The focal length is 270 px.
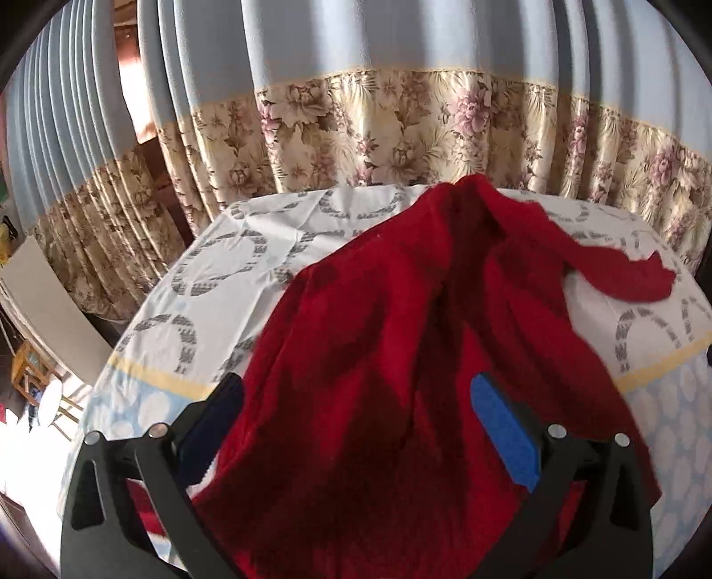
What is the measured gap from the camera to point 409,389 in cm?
18.1

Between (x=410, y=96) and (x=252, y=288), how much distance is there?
0.58 meters

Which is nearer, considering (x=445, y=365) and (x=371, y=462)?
(x=371, y=462)

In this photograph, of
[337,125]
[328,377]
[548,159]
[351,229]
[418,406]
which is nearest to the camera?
[418,406]

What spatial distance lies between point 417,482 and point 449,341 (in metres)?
0.11

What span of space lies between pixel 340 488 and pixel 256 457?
0.06 m

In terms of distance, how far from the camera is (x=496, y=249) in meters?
0.28

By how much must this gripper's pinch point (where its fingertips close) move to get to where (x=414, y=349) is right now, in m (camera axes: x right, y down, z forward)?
(0.042, 0.006, 0.062)

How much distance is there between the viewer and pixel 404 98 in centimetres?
53.2

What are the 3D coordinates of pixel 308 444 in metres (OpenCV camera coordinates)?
(-0.033, 0.102, 0.162)

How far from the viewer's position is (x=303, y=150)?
2.159 feet

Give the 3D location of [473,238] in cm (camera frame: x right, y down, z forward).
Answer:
(13.5, -6.3, 29.3)

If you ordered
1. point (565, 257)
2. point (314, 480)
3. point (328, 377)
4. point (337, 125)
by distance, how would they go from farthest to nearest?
1. point (337, 125)
2. point (565, 257)
3. point (328, 377)
4. point (314, 480)

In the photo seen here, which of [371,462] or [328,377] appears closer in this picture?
[371,462]

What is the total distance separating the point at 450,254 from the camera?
0.822 ft

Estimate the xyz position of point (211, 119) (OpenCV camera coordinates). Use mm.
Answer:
(-385, -458, 543)

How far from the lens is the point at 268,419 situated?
0.17 meters

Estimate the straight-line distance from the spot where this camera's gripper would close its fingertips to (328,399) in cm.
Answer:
7.8

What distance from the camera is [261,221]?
0.45 meters

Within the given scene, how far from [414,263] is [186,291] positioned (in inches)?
12.44

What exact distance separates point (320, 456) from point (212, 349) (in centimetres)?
17.2

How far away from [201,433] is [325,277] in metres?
0.21

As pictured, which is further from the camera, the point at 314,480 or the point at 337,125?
the point at 337,125

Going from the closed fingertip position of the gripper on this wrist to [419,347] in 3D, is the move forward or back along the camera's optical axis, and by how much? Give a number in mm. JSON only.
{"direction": "forward", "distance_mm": 62}

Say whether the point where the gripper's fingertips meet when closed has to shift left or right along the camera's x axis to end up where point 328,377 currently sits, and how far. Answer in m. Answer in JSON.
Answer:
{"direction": "left", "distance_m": 0.021}

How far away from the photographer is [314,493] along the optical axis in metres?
0.14

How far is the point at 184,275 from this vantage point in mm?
376
